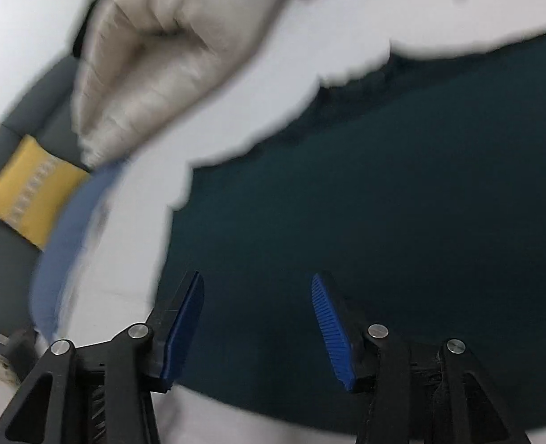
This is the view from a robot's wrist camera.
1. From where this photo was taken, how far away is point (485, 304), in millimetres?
101 mm
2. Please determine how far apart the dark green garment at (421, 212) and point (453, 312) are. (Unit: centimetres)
6.4 cm
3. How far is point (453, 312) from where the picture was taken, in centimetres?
11.1 cm
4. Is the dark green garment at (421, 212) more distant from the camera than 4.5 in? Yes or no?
yes
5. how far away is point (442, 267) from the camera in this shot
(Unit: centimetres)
12.6 cm
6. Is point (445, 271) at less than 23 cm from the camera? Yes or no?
yes
